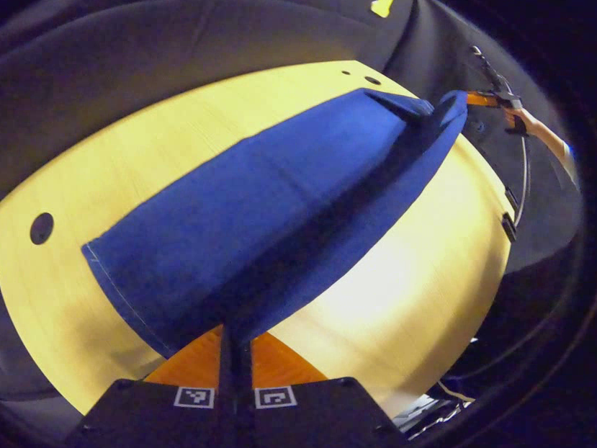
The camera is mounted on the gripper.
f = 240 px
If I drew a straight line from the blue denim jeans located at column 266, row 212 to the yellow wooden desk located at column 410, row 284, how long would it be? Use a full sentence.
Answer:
The distance of the blue denim jeans located at column 266, row 212 from the yellow wooden desk located at column 410, row 284 is about 22.8 centimetres.
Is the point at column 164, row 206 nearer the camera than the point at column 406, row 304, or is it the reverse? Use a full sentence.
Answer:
Comparing how far the point at column 164, row 206 and the point at column 406, row 304 are from the camera, the nearer is the point at column 164, row 206.
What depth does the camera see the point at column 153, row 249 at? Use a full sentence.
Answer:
The point at column 153, row 249 sits 20.6 centimetres from the camera.
